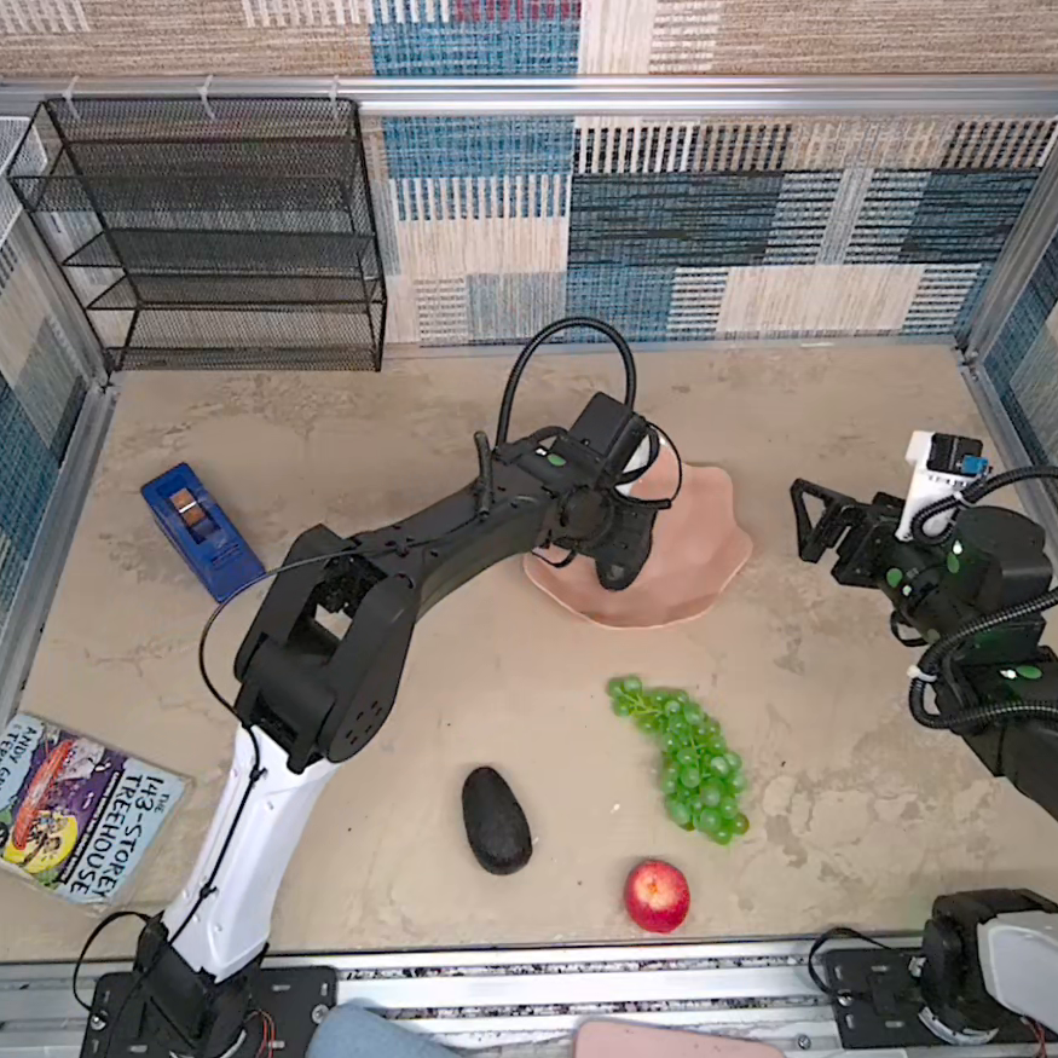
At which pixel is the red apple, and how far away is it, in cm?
(657, 892), 76.6 cm
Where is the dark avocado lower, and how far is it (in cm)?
(497, 830), 79.7 cm
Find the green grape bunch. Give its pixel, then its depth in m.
(705, 784), 0.831 m
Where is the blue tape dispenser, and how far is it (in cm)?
(179, 502), 99.5 cm
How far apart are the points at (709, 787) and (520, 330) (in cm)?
65.1
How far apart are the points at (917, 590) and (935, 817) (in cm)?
27.6
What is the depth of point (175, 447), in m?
1.138
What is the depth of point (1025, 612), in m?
0.633
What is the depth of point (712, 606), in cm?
91.1
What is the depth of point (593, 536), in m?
0.847
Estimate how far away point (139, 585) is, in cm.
101.9
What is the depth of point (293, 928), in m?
0.799
